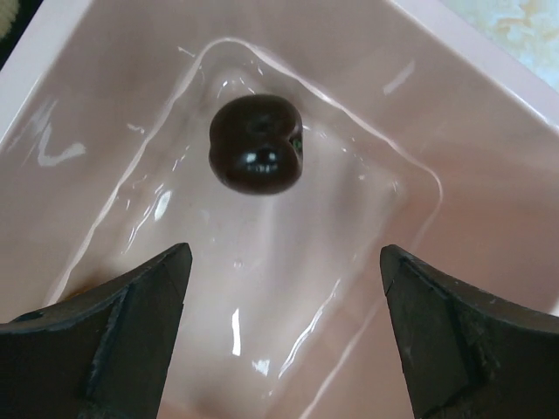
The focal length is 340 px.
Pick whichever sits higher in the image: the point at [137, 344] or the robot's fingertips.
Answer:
The robot's fingertips are higher in the image.
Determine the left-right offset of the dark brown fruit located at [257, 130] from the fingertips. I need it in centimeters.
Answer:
1.7 cm to the left, approximately.
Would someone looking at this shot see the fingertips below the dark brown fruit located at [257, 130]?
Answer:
Yes.
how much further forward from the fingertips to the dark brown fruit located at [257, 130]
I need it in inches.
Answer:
The dark brown fruit located at [257, 130] is 3.2 in ahead.
